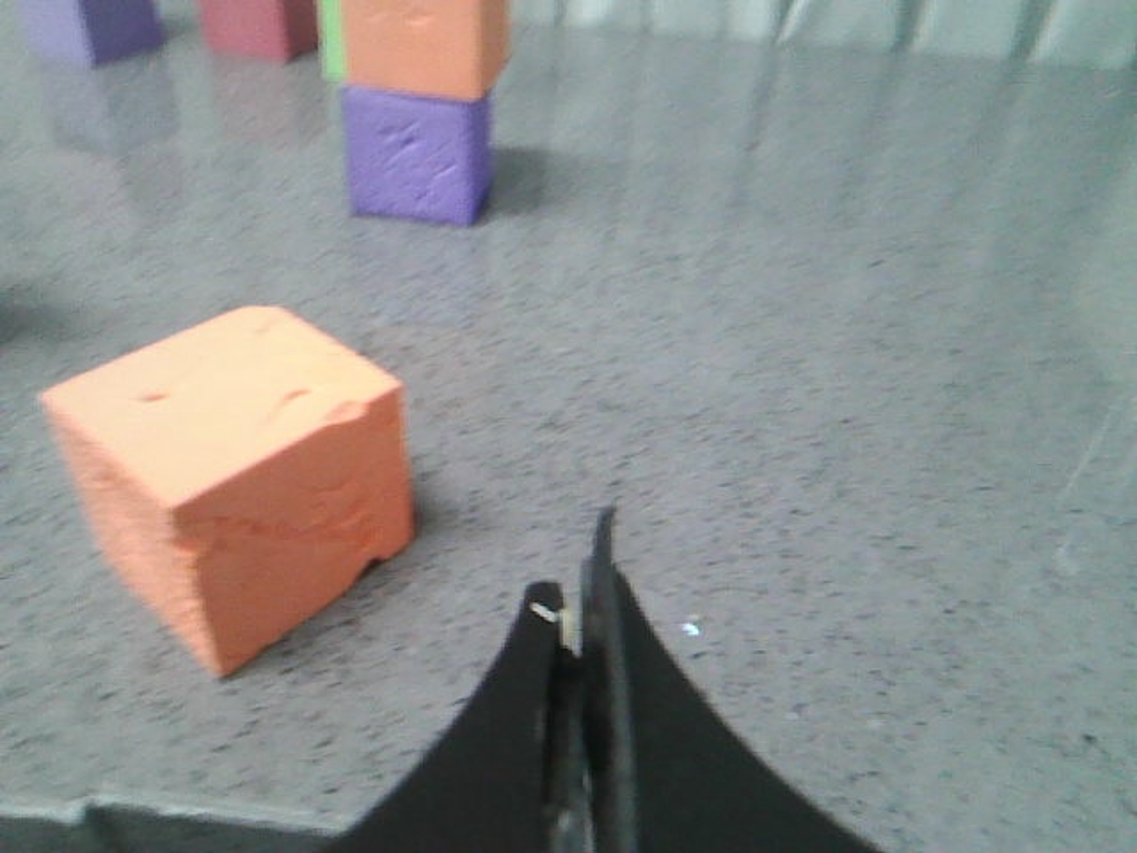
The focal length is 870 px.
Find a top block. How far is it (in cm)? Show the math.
Position in the image: (436, 48)
Edge pixels: (347, 50), (508, 50)
Size in the image = 508 − 347 = 161 px
Physical size ≈ 7.5 cm
Depth = focal length × physical size ÷ size in the image = 870 × 7.5 ÷ 161 = 40.5 cm
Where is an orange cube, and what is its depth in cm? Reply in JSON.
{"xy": [235, 452], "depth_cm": 19.8}
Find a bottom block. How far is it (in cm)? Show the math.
Position in the image: (420, 164)
Edge pixels: (346, 151), (490, 161)
Size in the image = √((490 − 346)² + (161 − 151)²) = 144 px
Physical size ≈ 6.8 cm
Depth = focal length × physical size ÷ size in the image = 870 × 6.8 ÷ 144 = 41.1 cm
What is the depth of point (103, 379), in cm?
21.7
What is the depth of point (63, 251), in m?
0.386
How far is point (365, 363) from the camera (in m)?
0.227
